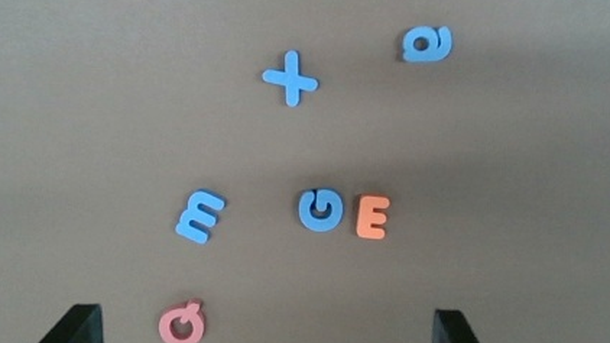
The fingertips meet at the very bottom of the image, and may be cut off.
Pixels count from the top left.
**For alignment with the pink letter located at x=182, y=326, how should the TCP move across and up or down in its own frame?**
81 mm to the left / 112 mm down

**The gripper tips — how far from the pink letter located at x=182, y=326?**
about 284 mm

